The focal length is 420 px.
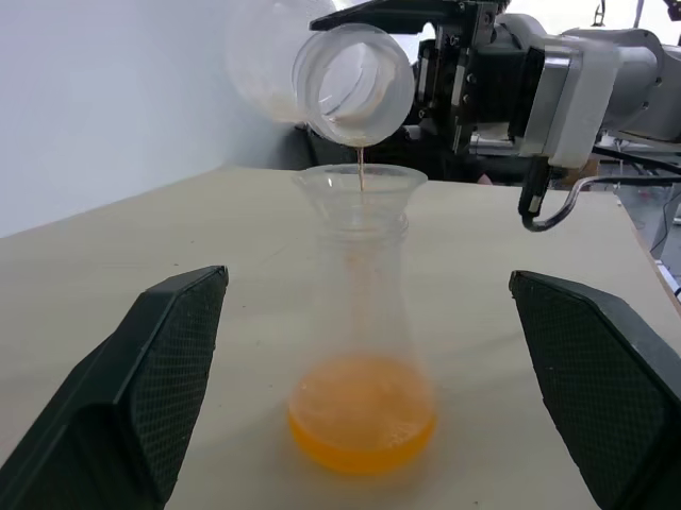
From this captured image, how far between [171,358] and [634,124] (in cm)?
26.6

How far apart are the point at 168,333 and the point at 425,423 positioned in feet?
0.70

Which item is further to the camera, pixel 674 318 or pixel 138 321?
pixel 674 318

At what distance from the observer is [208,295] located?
8.8cm

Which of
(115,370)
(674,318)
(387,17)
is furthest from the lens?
(674,318)

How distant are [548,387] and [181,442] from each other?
0.07 metres

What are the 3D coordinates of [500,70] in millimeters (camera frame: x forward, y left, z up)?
(190, -73, 85)

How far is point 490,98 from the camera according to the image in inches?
7.74

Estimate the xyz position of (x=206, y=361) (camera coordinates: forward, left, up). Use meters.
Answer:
(0.087, 0.028, -0.022)

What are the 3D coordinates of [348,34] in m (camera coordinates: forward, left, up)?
(0.188, -0.004, 0.101)

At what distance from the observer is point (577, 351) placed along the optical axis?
7.5 cm

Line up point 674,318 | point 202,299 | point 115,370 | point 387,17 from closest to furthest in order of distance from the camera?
point 115,370 → point 202,299 → point 387,17 → point 674,318

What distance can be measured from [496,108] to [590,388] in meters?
0.16

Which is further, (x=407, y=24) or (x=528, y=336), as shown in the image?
(x=407, y=24)

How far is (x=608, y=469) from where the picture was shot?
67 millimetres

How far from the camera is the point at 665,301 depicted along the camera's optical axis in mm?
400

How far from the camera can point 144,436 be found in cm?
6.1

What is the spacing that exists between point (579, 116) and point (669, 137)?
3.22 inches

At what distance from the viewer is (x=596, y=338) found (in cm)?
7.0

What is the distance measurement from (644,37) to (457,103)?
113mm

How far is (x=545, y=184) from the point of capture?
8.91 inches

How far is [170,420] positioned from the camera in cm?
6.9
